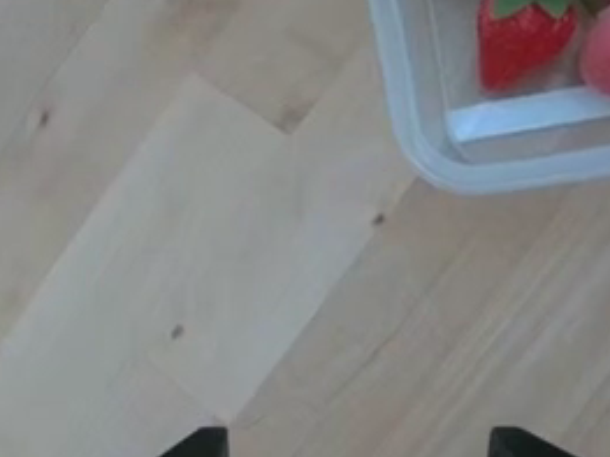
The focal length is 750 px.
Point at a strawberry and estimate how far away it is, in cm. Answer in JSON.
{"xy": [529, 3], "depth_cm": 23.4}
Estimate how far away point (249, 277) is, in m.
0.28
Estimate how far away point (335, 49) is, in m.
0.28
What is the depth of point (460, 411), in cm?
26.0
